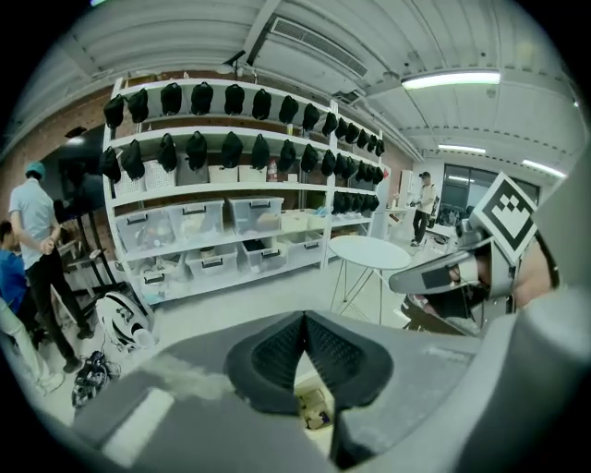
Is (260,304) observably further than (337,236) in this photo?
No

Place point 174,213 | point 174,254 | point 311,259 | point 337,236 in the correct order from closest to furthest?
1. point 174,213
2. point 174,254
3. point 311,259
4. point 337,236

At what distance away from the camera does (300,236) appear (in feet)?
5.184

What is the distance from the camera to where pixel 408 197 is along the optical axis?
3.467 metres

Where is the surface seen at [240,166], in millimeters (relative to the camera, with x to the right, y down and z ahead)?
(-499, -628, 1026)

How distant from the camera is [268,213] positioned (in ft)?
3.723

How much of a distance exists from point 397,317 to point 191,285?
1.846 metres

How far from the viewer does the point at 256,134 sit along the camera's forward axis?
0.883 m

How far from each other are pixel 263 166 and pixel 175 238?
878 millimetres

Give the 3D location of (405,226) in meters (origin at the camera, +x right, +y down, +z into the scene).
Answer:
(2.849, -0.412, 3.236)

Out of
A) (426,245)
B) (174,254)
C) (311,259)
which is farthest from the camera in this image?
(426,245)

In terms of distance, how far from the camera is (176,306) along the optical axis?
3.207 feet

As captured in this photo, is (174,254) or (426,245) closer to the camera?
(174,254)

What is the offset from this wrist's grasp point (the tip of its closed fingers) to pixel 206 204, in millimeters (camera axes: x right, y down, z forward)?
(-674, -318, 750)

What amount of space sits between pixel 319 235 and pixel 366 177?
1.036 m

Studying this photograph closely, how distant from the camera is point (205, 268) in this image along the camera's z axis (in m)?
0.969

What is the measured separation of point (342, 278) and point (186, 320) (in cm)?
162.2

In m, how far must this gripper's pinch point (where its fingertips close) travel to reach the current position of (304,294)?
1.304

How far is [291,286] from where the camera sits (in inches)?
55.99

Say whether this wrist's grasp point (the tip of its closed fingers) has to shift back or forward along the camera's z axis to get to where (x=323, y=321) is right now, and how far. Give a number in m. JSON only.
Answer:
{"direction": "back", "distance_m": 0.021}

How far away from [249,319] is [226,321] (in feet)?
0.623

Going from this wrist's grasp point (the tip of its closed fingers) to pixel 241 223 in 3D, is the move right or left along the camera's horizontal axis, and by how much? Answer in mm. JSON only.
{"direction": "left", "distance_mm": 475}

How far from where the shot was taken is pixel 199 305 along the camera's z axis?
3.442ft

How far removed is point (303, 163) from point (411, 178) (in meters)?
3.949

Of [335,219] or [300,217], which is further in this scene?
[335,219]

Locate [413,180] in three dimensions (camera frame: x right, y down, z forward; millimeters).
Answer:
(3419, -1866, 3343)

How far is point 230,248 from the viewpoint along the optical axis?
1.266 meters
